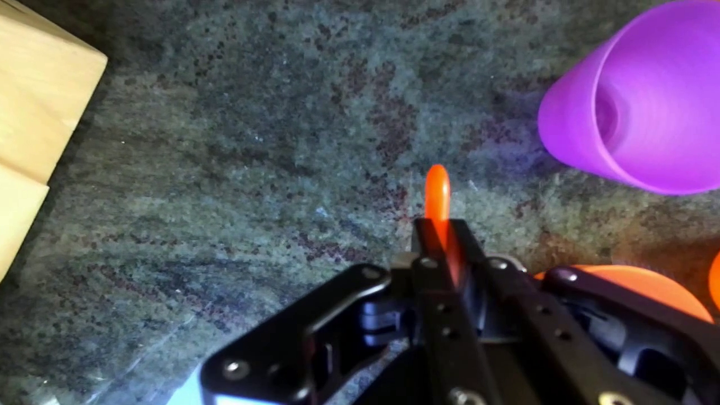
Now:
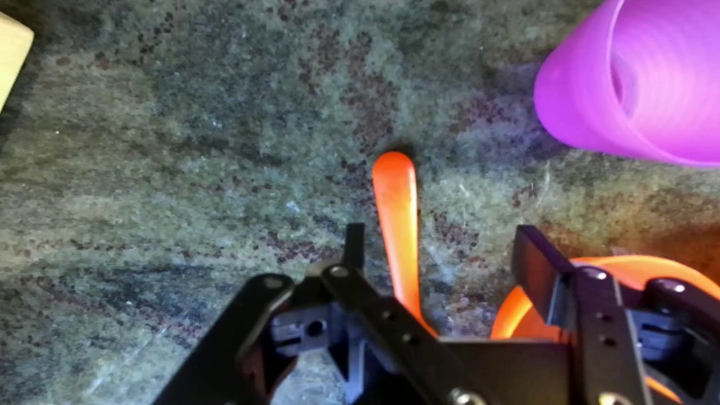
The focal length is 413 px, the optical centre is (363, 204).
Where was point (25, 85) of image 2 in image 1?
[97, 101]
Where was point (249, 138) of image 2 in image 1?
[286, 151]
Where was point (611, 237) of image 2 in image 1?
[603, 247]
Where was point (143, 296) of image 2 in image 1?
[190, 285]
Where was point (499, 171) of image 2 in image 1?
[505, 185]
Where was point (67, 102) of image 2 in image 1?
[132, 117]
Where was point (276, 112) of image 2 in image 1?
[310, 129]
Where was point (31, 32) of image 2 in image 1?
[105, 57]
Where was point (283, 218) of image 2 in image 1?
[313, 221]
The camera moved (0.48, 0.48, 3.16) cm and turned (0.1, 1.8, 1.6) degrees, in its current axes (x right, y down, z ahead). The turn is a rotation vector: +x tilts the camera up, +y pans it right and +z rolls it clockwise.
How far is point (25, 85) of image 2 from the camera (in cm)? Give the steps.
In image 1: (97, 101)
Lens distortion: small
Corrected for the turn = (97, 101) rotated by (-0.1, -1.8, -1.6) degrees = (76, 107)
Disparity in x = 76 − 25 = 51 px
Pixels from centre = 76 − 363 = -287 px
Depth = (focal length × move right − pixels from centre × move ahead) ÷ disparity = (413 × 0.48 − (-287) × 3.16) ÷ 51 = (198.24 − (-906.92)) ÷ 51 = 1105.16 ÷ 51 = 21.7 cm
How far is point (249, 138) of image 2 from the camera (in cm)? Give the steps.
In image 1: (286, 151)
Lens distortion: small
Corrected for the turn = (286, 151) rotated by (-0.1, -1.8, -1.6) degrees = (271, 154)
Disparity in x = 271 − 249 = 22 px
Pixels from centre = 271 − 363 = -92 px
Depth = (focal length × move right − pixels from centre × move ahead) ÷ disparity = (413 × 0.48 − (-92) × 3.16) ÷ 22 = (198.24 − (-290.72)) ÷ 22 = 488.96 ÷ 22 = 22.2 cm
